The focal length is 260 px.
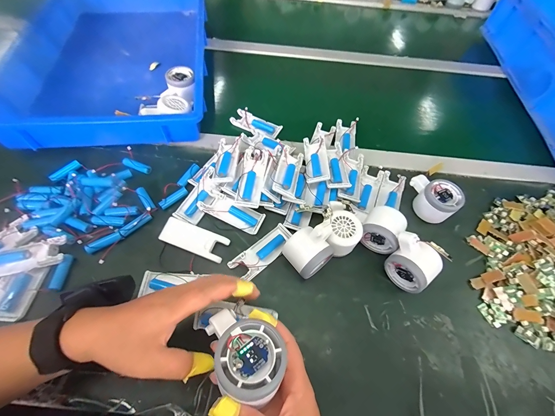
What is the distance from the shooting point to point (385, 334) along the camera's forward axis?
0.349 m

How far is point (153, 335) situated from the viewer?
0.222m

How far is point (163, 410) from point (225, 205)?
277 mm

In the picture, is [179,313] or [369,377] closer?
[179,313]

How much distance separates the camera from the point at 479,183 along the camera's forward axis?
0.485 meters

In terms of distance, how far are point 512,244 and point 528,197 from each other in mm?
120

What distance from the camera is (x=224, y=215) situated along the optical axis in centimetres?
41.7

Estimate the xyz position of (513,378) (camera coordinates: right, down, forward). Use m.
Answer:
(0.300, 0.217, 0.325)

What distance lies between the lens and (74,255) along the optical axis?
0.377 meters

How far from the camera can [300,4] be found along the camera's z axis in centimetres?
87.8

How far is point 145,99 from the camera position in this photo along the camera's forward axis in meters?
0.498

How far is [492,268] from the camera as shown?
0.394 m

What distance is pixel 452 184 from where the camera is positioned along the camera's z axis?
0.416m

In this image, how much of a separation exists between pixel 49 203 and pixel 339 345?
494 millimetres

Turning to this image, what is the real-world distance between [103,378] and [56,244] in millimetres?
198

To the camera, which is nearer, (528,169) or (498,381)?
(498,381)

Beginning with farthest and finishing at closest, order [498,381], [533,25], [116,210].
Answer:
[533,25]
[116,210]
[498,381]

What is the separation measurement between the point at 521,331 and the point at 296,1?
3.384ft

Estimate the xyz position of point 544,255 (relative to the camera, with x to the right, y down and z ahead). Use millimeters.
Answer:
(407, 72, 391)

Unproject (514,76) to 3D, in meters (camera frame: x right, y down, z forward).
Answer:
(0.584, -0.325, 0.631)

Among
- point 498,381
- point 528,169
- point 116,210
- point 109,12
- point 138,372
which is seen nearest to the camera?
point 138,372

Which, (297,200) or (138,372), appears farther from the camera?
(297,200)

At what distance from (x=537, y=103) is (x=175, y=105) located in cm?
76.4
